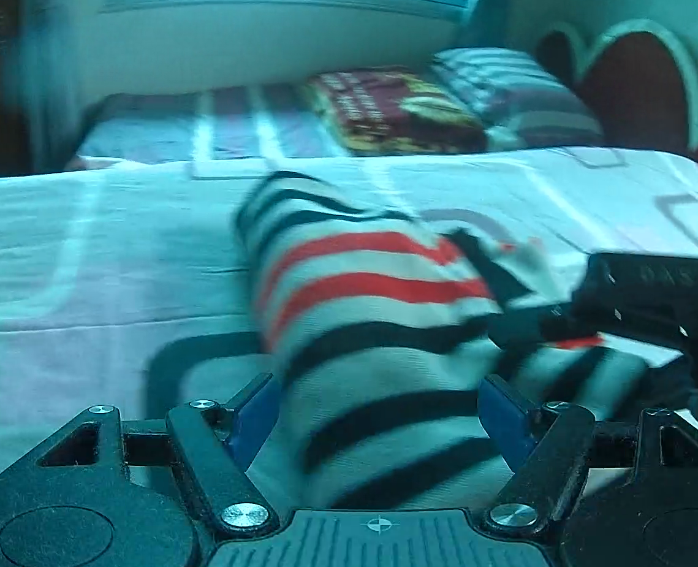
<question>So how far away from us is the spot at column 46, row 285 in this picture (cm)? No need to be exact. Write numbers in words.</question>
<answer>Thirty-two centimetres.</answer>
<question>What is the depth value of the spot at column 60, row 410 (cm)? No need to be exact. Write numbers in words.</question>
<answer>Twenty-three centimetres.</answer>
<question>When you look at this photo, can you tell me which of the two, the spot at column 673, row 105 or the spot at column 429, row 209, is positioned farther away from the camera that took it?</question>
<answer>The spot at column 673, row 105.</answer>
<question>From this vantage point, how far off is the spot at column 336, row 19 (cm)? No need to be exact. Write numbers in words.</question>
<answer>One hundred sixty-eight centimetres.</answer>
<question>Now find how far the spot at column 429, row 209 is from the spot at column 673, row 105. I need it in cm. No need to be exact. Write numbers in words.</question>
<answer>One hundred forty-four centimetres.</answer>
